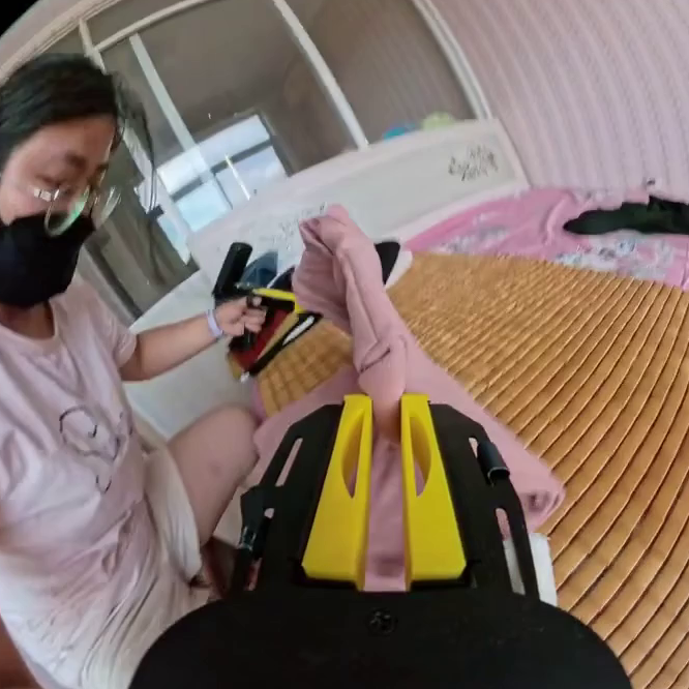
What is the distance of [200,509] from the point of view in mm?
543

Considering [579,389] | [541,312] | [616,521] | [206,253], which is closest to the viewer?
[616,521]

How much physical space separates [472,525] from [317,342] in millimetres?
982

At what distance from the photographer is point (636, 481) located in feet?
0.701

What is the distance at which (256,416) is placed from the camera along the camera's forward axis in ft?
2.718

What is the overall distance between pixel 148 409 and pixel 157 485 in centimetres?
132.1

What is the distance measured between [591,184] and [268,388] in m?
2.194

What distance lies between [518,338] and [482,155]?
172.2 centimetres

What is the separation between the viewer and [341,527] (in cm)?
6.2

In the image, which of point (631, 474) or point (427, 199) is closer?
point (631, 474)

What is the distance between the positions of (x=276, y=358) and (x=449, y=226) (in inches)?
48.05

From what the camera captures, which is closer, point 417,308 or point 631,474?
point 631,474

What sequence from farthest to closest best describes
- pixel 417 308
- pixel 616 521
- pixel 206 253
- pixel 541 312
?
1. pixel 206 253
2. pixel 417 308
3. pixel 541 312
4. pixel 616 521

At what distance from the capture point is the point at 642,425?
10.29 inches

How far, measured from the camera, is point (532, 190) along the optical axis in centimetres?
162.5

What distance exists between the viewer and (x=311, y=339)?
3.511 feet

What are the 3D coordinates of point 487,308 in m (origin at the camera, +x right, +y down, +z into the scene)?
(0.373, -0.104, 0.703)

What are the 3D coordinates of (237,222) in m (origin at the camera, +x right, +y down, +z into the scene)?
(-0.531, -0.603, 1.342)

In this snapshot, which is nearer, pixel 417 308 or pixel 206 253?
pixel 417 308

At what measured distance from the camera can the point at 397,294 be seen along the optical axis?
1.047 metres

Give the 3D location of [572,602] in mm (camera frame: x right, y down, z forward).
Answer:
(235, 264, 157)

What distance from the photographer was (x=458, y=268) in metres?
1.014

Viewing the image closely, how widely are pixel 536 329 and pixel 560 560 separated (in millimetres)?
479
